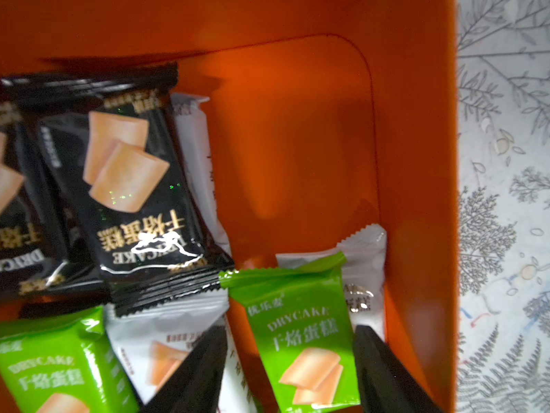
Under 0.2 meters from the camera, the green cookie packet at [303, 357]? Yes
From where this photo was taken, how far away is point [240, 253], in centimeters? 12.4
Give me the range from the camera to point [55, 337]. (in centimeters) 9.8
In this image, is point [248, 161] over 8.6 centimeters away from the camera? Yes
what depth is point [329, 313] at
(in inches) 3.8
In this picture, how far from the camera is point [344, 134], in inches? 4.4
